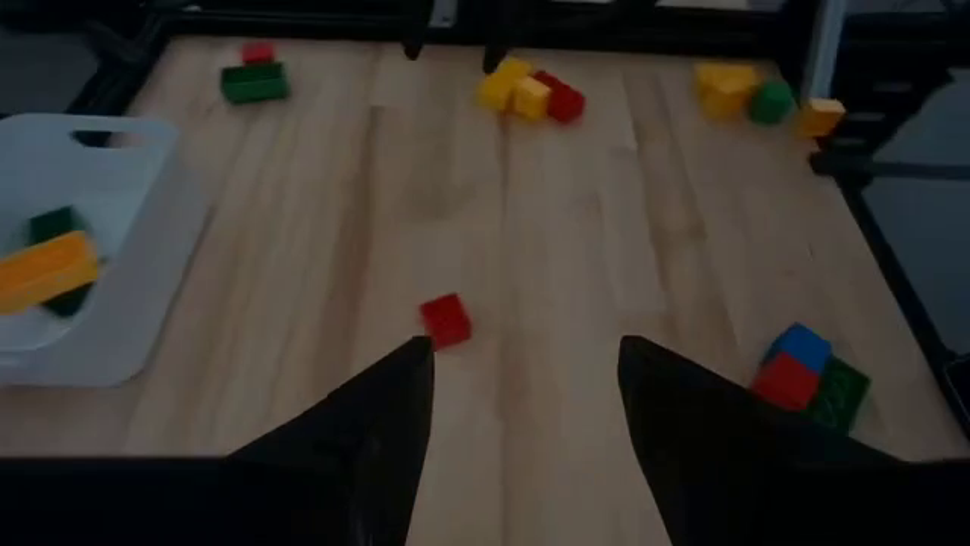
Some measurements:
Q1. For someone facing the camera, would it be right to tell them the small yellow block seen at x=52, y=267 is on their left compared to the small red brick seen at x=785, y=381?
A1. no

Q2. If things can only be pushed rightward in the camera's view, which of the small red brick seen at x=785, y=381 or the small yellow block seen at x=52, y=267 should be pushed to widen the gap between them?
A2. the small red brick

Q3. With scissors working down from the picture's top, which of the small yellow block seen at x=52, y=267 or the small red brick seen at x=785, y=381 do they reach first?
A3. the small yellow block

